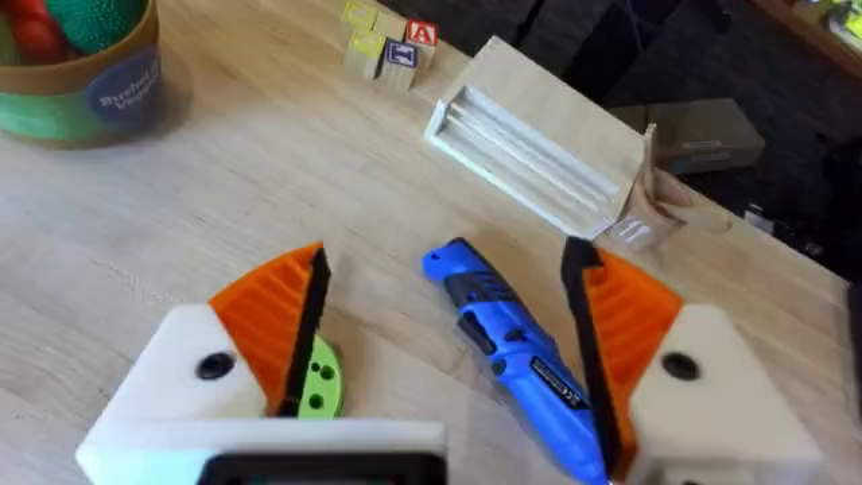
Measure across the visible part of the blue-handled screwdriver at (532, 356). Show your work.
Real size ≈ 4.8 cm
Endpoints: (498, 382), (553, 341)
Size in the image = √((553 - 498)² + (382 - 341)²) = 69 px
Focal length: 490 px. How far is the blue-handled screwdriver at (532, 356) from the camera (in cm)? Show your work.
Distance = focal length · real size / size in the image = 490 · 4.8 / 69 = 34.1 cm
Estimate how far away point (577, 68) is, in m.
1.493
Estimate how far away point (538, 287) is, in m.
0.430
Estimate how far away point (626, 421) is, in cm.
10.8
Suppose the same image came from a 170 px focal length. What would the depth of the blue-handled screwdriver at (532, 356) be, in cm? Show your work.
Distance = focal length · real size / size in the image = 170 · 4.8 / 69 = 11.8 cm
